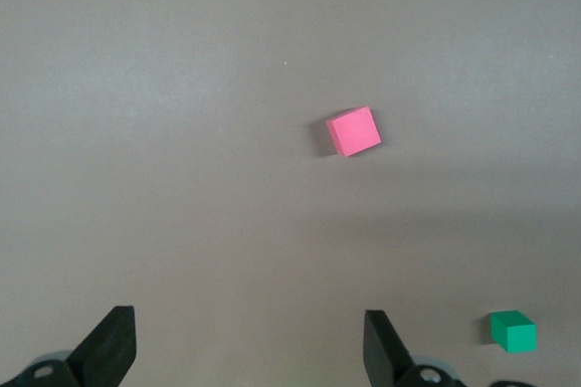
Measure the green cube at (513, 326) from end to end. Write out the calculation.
True span ≈ 7.1 cm
Endpoints: (513, 311), (513, 353)
Span in pixels = 353 - 311 = 42 px
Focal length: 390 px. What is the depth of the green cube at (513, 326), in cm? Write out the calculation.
Distance = focal length × true span / span in pixels = 390 × 7.1 / 42 = 65.9 cm
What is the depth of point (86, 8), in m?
0.61
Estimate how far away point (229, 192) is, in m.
0.66
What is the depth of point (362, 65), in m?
0.63
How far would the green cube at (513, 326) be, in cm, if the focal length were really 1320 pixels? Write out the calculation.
Distance = focal length × true span / span in pixels = 1320 × 7.1 / 42 = 223.1 cm
